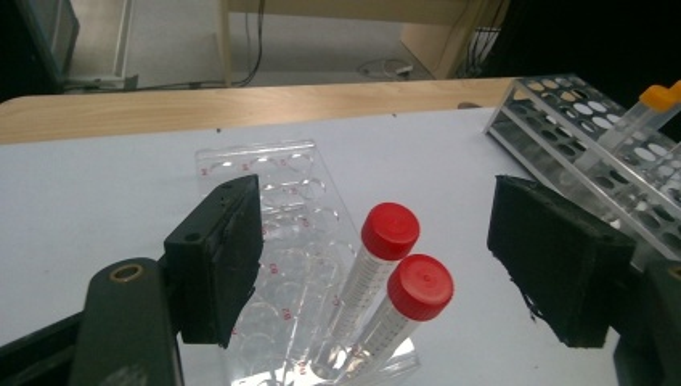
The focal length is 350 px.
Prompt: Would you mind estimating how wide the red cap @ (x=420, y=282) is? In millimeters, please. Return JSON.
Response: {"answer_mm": 22}

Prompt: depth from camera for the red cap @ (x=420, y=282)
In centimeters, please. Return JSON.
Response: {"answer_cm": 11.8}

